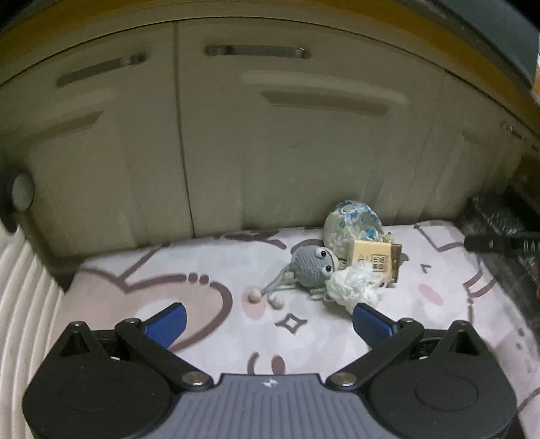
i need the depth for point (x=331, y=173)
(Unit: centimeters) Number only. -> 32.3
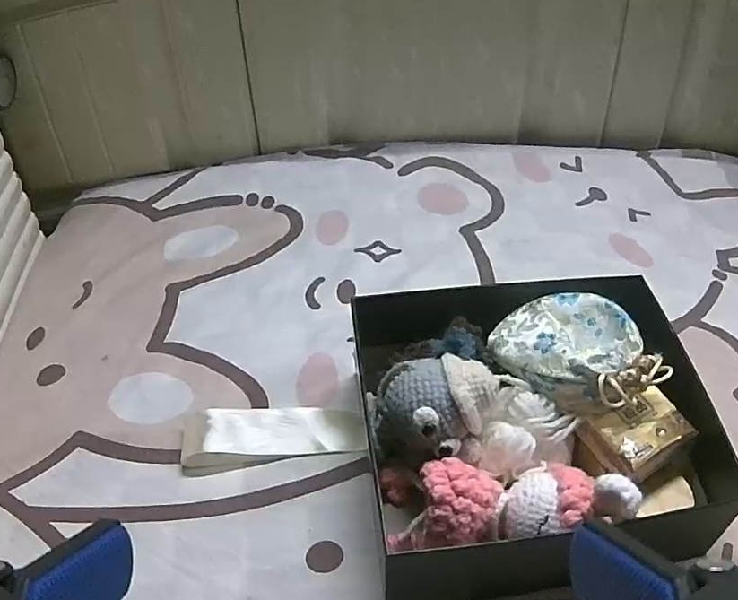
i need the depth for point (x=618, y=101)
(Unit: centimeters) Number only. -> 61.6
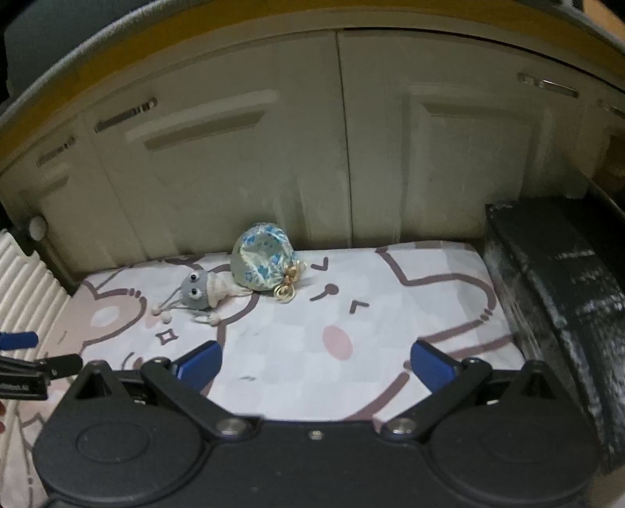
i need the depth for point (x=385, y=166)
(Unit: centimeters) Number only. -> 32.9
